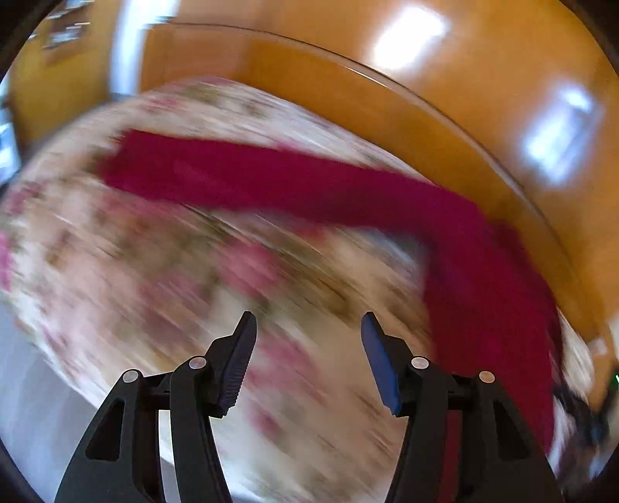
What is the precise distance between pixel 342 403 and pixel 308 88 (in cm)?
57.5

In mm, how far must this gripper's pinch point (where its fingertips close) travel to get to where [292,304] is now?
53

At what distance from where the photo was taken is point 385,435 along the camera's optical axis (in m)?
0.141

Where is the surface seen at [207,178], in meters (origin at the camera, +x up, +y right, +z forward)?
(0.082, -0.105, 0.220)

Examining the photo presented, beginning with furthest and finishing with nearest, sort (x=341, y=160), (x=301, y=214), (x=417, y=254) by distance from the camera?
(x=341, y=160) > (x=417, y=254) > (x=301, y=214)

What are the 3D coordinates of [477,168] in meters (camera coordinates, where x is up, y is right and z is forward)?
(0.213, 0.400, 0.434)

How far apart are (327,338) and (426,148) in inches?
19.50

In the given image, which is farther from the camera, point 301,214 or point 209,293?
point 301,214

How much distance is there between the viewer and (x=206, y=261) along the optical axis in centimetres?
17.6

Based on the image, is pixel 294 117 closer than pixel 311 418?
No

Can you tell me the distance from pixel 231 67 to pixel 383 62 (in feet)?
1.214

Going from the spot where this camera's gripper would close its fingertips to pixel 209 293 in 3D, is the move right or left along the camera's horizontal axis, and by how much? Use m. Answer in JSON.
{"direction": "left", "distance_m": 0.072}

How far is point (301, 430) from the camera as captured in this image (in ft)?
0.420

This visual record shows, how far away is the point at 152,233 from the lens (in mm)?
168

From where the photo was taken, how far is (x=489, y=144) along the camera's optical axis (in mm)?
380

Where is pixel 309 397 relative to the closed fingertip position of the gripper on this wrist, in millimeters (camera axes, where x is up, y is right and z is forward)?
(-60, 0, 13)

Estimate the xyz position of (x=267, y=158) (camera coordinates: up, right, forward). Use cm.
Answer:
(11.9, -5.0, 26.5)

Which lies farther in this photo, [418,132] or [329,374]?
[418,132]

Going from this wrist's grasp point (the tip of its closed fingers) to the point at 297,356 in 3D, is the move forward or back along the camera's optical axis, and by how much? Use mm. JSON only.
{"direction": "forward", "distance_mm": 27}

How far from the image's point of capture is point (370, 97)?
42.2cm

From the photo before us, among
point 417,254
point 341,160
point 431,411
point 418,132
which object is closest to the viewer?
point 431,411

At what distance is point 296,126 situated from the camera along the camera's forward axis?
14.01 inches

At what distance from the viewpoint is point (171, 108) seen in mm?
247

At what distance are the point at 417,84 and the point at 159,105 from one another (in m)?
0.480

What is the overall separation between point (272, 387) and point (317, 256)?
123 millimetres

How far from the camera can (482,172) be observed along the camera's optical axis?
434mm

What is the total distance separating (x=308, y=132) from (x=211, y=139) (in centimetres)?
17.1
